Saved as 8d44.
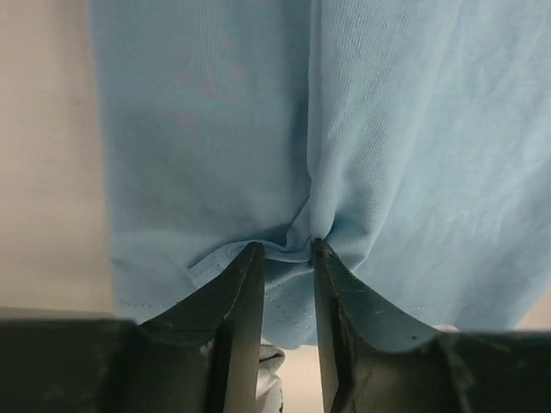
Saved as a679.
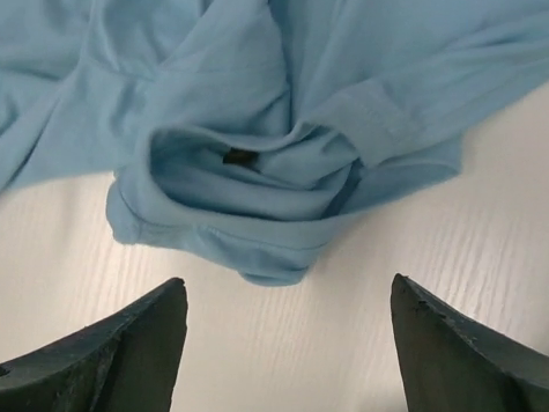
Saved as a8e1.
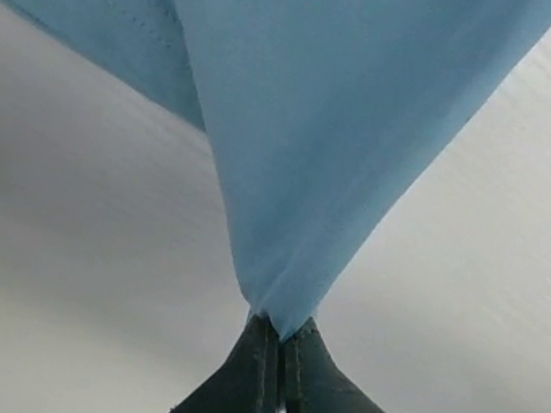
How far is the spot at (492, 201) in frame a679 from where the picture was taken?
9.5 inches
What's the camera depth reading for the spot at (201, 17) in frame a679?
10.5 inches
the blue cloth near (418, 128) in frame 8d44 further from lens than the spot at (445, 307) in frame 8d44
No
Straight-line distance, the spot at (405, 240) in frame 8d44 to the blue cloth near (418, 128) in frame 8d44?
2.3 inches
